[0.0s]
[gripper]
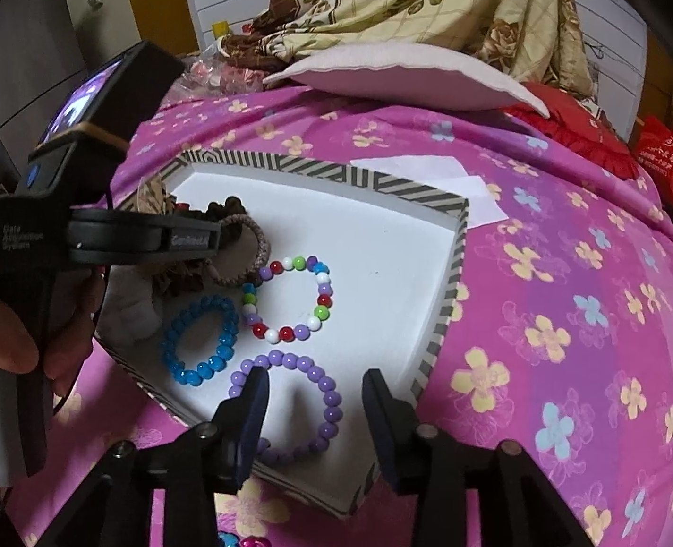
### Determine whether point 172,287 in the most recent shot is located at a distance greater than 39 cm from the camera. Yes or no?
No

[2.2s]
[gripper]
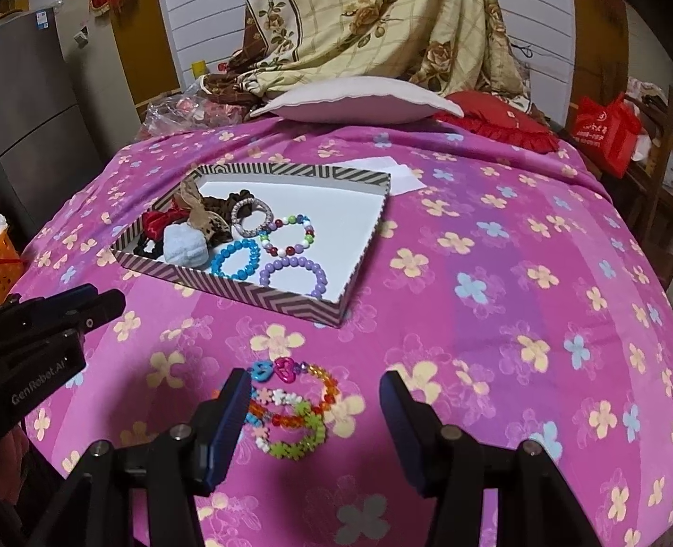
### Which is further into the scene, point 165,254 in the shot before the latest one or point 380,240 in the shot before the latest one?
Point 380,240 in the shot before the latest one

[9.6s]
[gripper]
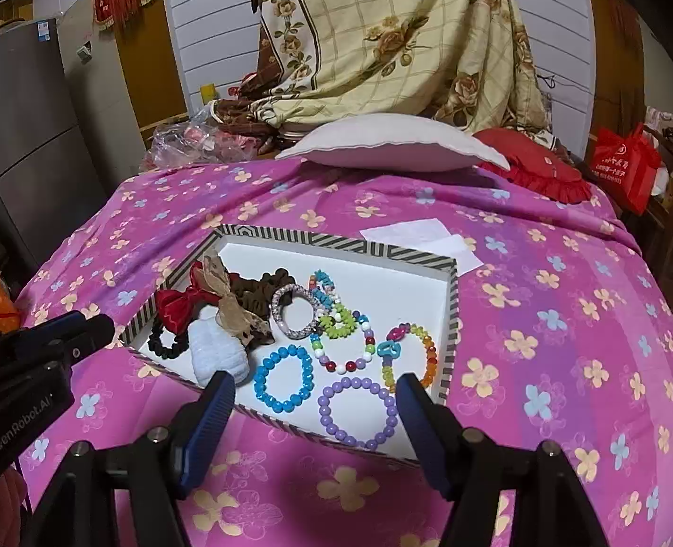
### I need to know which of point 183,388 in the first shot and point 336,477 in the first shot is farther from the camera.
Point 183,388 in the first shot

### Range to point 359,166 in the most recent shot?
53.3 cm

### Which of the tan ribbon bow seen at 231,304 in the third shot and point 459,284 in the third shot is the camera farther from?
Point 459,284 in the third shot

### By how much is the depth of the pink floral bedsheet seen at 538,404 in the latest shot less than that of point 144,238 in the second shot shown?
14.0 cm

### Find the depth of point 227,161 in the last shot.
79.4 cm

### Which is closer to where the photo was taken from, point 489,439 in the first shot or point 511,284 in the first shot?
Point 489,439 in the first shot

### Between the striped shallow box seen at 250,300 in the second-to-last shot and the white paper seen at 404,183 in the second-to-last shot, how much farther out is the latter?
15.5 cm

